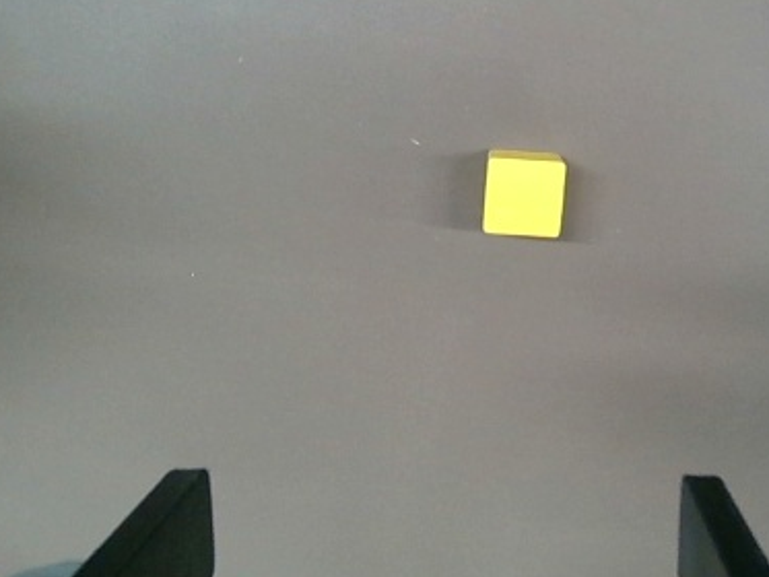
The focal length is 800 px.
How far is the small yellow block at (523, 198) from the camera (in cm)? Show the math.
Physical span ≈ 5.2 cm
Opposite edges: (521, 236), (527, 154)
Apparent span = √((527 - 521)² + (236 - 154)²) = 82 px
Depth = focal length × physical span / apparent span = 800 × 5.2 / 82 = 50.7 cm
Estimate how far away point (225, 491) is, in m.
0.60
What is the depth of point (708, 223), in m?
0.56
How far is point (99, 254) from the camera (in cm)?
56.8
